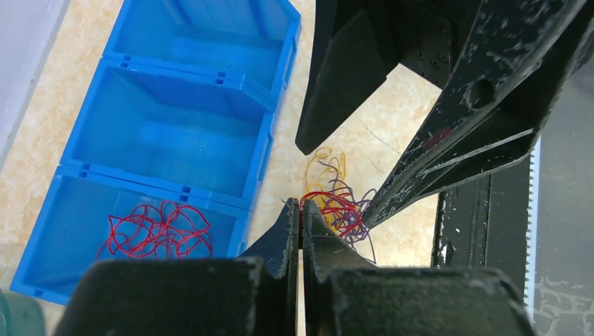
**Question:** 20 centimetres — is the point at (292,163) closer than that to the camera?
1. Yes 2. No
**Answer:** 2. No

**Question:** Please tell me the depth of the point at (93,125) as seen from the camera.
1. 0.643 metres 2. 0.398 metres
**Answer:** 2. 0.398 metres

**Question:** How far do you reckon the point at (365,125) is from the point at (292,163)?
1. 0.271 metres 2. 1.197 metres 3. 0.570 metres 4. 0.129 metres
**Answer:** 4. 0.129 metres

